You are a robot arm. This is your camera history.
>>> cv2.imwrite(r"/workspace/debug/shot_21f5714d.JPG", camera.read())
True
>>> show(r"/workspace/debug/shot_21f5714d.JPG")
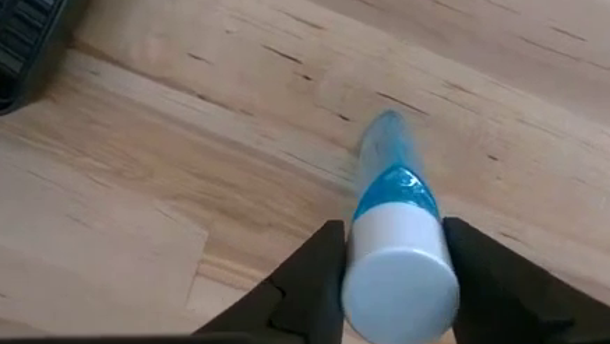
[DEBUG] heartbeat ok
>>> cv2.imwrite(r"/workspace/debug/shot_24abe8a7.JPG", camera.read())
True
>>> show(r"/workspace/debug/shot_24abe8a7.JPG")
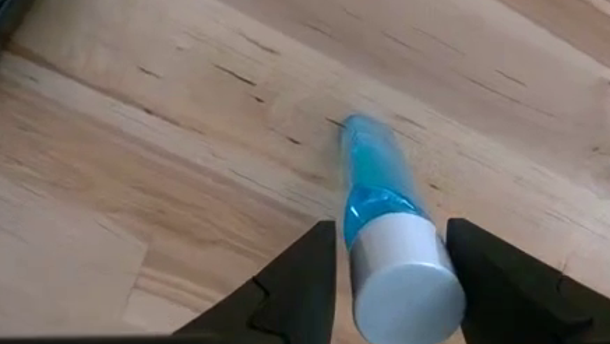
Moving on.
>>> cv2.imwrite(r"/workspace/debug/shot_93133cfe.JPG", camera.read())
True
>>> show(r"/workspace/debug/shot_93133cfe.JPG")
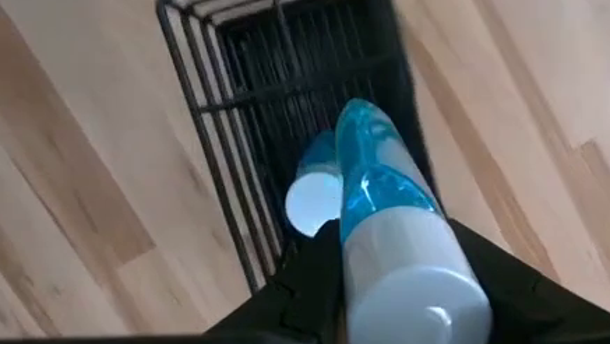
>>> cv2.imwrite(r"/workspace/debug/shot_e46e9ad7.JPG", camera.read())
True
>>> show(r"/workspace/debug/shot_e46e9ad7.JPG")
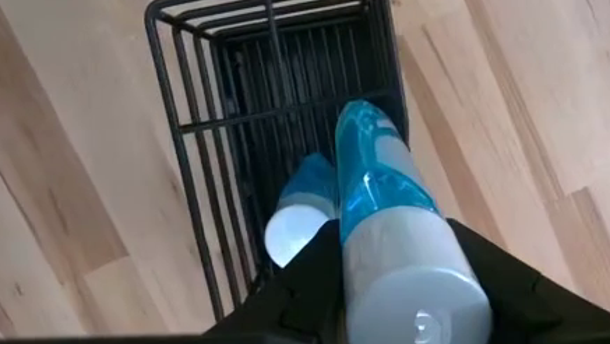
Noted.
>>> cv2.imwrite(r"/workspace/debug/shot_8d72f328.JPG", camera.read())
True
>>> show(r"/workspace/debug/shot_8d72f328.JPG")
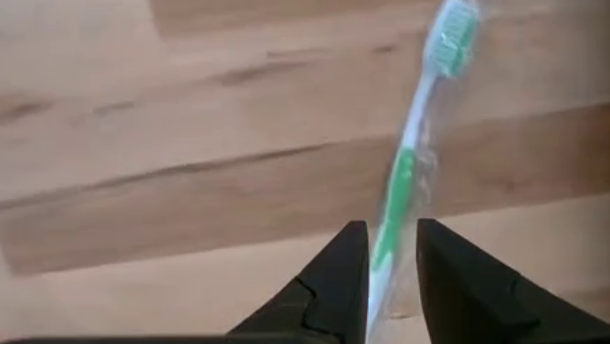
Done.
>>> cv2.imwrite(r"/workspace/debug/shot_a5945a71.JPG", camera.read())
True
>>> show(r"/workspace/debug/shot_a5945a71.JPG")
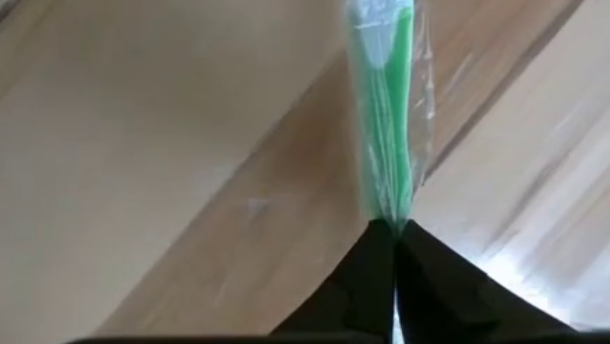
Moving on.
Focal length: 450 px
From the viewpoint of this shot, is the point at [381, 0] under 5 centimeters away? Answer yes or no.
No.

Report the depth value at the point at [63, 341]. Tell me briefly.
Maybe 10.9 centimeters.

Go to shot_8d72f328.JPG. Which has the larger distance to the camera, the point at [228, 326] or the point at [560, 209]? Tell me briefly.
Looks like the point at [228, 326].

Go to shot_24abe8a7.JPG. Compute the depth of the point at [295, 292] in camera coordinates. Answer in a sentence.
It's about 7.0 centimeters away.

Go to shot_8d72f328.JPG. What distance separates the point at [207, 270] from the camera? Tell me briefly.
About 23.8 centimeters.

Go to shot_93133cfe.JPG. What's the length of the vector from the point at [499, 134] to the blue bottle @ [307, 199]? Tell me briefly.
About 14.0 centimeters apart.

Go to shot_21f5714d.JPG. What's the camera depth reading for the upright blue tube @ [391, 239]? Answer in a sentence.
It's roughly 8.2 centimeters from the lens.

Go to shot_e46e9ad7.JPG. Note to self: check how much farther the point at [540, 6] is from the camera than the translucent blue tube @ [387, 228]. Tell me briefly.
Looks like 13.6 centimeters.

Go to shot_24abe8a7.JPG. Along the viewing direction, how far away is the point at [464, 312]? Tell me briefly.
8.5 centimeters, roughly.

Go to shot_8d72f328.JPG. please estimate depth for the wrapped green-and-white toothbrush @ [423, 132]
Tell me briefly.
Depth: 20.2 centimeters.

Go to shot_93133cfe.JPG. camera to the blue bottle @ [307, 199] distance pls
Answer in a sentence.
The blue bottle @ [307, 199] sits about 14.8 centimeters away.

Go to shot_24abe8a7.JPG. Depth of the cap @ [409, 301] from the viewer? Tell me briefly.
Estimated at 8.3 centimeters.

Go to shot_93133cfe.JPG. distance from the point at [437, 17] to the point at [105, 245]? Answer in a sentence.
I get 22.2 centimeters.

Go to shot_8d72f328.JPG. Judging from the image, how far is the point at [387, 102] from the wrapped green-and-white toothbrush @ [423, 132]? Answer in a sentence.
I get 2.1 centimeters.

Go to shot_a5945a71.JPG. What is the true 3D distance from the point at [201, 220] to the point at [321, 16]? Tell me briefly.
5.3 centimeters

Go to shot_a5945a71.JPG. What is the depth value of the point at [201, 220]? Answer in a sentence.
It's roughly 10.8 centimeters from the lens.

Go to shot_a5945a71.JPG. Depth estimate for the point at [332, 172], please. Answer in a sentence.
I'd say 11.3 centimeters.

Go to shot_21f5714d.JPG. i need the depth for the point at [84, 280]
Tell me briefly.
Depth: 19.8 centimeters.

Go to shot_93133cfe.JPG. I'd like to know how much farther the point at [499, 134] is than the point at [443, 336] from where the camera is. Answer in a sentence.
The point at [499, 134] is farther by 16.8 centimeters.

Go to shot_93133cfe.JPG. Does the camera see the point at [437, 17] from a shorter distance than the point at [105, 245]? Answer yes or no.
Yes.

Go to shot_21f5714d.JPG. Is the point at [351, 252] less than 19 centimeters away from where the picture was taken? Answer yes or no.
Yes.

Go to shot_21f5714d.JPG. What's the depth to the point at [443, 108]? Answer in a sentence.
It's 15.7 centimeters away.

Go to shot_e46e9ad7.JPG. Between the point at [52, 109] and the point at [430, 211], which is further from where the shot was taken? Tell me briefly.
Looks like the point at [52, 109].

